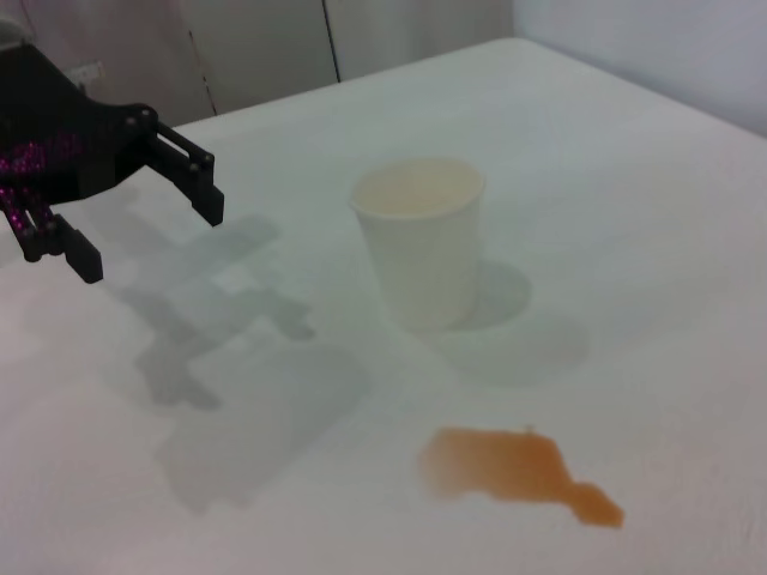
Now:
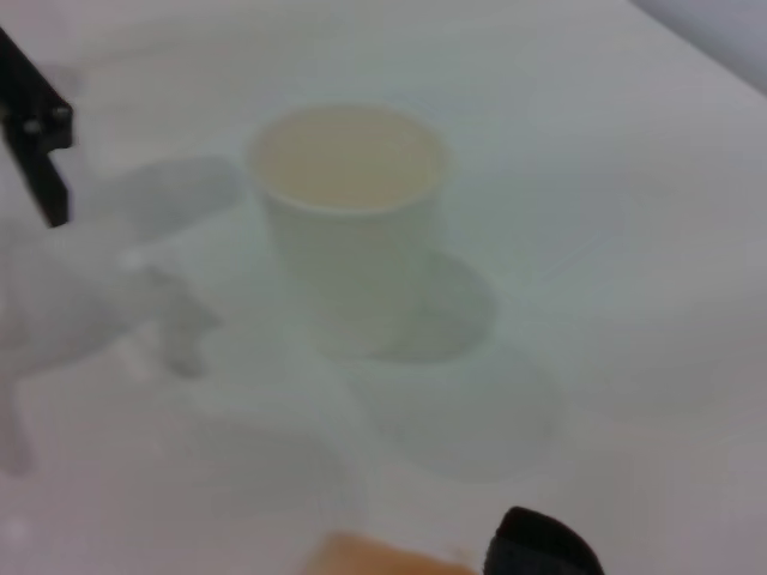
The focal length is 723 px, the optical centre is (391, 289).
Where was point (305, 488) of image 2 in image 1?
[416, 410]
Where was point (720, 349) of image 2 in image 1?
[706, 287]
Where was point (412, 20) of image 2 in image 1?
[433, 107]
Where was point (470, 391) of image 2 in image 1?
[523, 338]
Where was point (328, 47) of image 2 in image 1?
[371, 135]
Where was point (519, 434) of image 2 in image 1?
[563, 359]
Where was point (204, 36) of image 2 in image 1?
[275, 143]
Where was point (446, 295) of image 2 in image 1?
[494, 283]
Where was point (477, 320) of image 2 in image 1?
[520, 295]
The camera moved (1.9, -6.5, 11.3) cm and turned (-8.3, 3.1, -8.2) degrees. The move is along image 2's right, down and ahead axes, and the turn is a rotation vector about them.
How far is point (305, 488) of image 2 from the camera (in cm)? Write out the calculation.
In image 1: (416, 410)
Lens distortion: small
Corrected for the turn = (416, 410) rotated by (8.3, -3.1, 8.2) degrees = (367, 304)
Disparity in y = 304 - 488 = -184 px
Pixels from centre = 304 - 289 = 15 px
Depth = (focal length * move down - pixels from centre * move ahead) / disparity = (723 * (-6.5) - 15 * 11.3) / (-184) = (-4699.5 - 169.5) / (-184) = -4869 / (-184) = 26.5 cm
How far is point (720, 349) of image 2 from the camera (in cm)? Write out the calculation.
In image 1: (706, 287)
Lens distortion: small
Corrected for the turn = (706, 287) rotated by (8.3, -3.1, 8.2) degrees = (667, 225)
Disparity in y = 225 - 349 = -124 px
Pixels from centre = 225 - 289 = -64 px
Depth = (focal length * move down - pixels from centre * move ahead) / disparity = (723 * (-6.5) - (-64) * 11.3) / (-124) = (-4699.5 - (-723.2)) / (-124) = -3976.3 / (-124) = 32.1 cm
